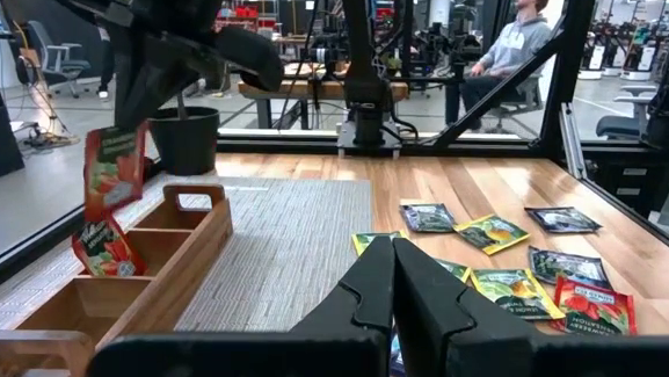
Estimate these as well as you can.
> What side-to-side motion aligns the claw with the red packet at <598, 309>, in centimeters? Roughly is fine. Use signs: + is left.
-20
> Tell me whether the wooden tray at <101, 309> sits left of the fingers.
yes
> To point directly at the wooden tray, which way does the arm need to shift in the wrist camera view, upward or downward?
down
> how far forward along the approach axis is the red packet at <598, 309> relative to the finger tips
(Unit: centimeters) Roughly is fine.
19
